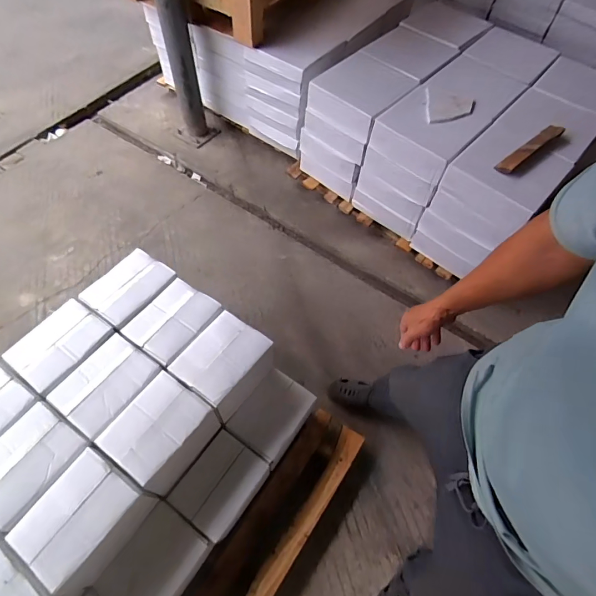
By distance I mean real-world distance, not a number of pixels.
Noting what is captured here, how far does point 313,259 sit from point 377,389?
0.701 meters

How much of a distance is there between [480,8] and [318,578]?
9.402 feet

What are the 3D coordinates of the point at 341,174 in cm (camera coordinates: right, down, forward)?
(19.3, -55.4, 180.0)

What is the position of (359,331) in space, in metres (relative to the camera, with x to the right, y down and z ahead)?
(0.256, 0.139, 1.656)

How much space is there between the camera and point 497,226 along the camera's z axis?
4.592ft

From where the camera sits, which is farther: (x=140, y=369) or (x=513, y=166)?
(x=513, y=166)

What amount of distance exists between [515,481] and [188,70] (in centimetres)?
218.6

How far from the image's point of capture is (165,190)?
1.994 meters

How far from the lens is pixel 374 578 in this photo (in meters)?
1.224

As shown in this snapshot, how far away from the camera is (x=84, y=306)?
1.100m

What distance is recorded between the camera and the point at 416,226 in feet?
5.526

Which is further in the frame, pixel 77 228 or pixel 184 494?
pixel 77 228

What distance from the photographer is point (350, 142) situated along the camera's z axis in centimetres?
165.8

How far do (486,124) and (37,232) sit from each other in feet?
6.220

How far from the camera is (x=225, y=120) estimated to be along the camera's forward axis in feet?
7.312

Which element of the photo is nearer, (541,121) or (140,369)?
(140,369)

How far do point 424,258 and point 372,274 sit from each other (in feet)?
0.762

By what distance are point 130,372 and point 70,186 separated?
1.523 metres

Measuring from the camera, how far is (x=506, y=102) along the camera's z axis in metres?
1.631

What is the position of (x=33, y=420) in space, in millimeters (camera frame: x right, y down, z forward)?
(-626, 289, 948)

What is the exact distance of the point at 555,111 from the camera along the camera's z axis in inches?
63.73

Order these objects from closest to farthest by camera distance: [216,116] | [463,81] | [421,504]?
[421,504] → [463,81] → [216,116]

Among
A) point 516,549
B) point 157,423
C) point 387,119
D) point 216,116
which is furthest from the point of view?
point 216,116
